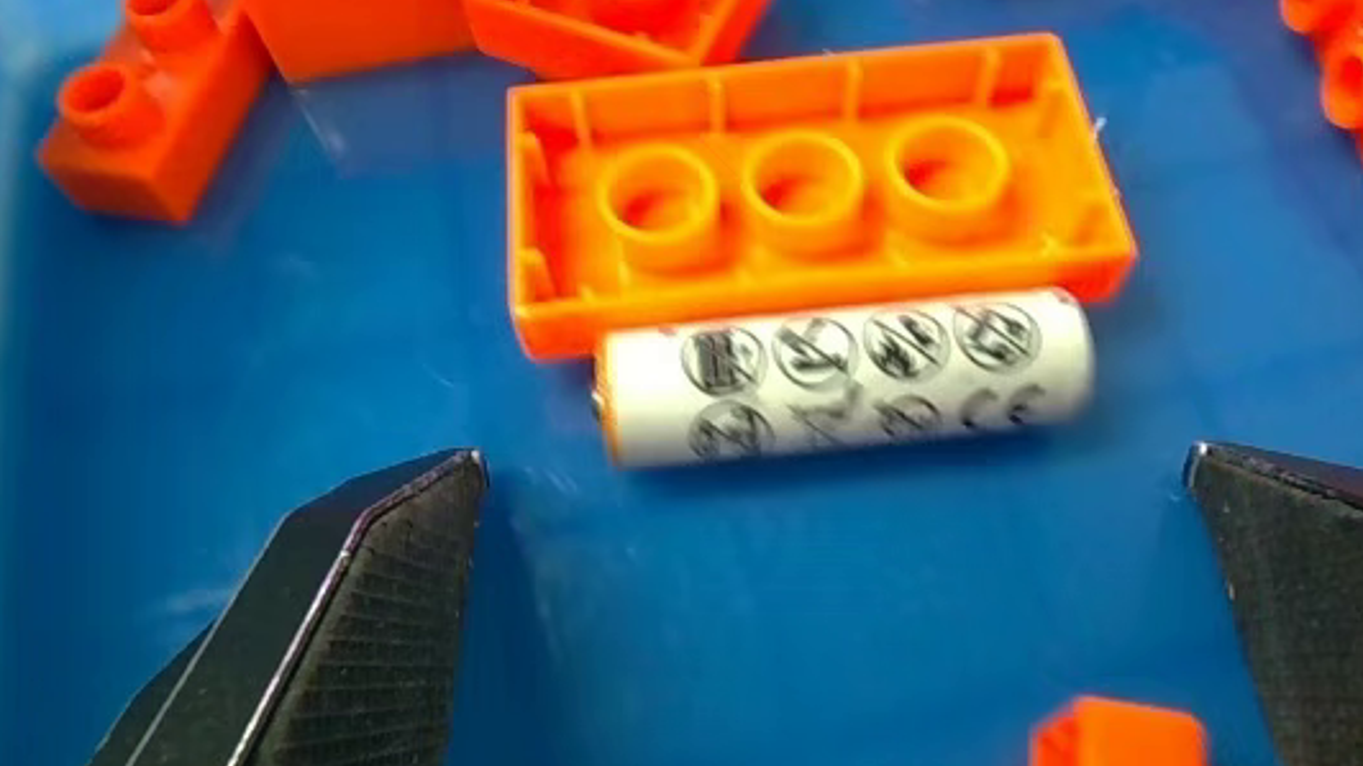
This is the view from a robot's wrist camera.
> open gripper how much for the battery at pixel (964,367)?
Around 0.5 inches across.
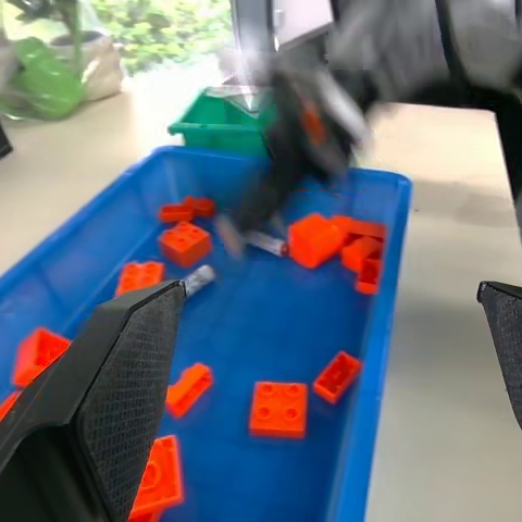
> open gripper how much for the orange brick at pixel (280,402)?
Around 1.1 inches across.
